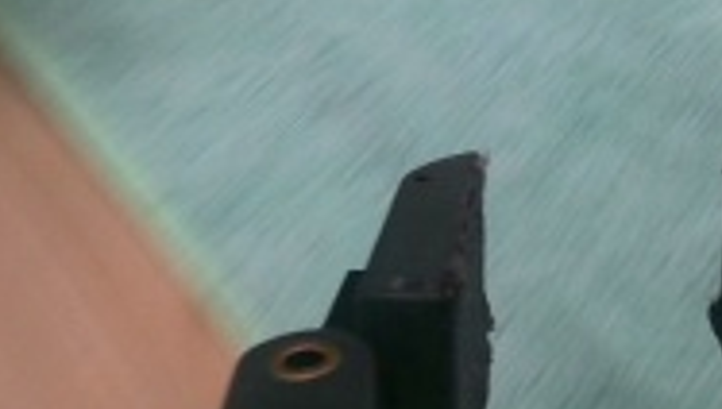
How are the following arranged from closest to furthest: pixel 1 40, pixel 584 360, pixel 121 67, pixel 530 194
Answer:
pixel 584 360, pixel 530 194, pixel 121 67, pixel 1 40

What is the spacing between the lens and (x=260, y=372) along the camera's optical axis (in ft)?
0.23

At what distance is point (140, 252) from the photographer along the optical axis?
0.19 meters

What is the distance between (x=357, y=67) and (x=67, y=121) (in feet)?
0.23

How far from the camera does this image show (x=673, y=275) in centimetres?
14.9

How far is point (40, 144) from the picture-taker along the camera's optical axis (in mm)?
218

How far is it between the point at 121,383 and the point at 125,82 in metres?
0.08

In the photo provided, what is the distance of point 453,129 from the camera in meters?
0.18

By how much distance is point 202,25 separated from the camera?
0.754 ft

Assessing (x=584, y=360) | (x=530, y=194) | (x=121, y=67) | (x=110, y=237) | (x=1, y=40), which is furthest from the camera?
(x=1, y=40)

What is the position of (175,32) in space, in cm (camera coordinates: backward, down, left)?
(-23.1, -4.5, 4.7)

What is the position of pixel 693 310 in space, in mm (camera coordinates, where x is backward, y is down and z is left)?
(-144, 19, -60)

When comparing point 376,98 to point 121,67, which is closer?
point 376,98

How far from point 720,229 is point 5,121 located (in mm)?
173

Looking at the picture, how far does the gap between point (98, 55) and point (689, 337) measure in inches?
6.53

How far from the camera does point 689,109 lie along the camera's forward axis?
0.17 meters

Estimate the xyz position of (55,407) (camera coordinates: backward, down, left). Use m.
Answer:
(-0.172, 0.038, 0.055)

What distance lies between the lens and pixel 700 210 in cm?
15.5

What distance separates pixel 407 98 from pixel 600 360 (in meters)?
0.08

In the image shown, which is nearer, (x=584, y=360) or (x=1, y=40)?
(x=584, y=360)

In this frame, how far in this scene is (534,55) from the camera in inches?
7.54
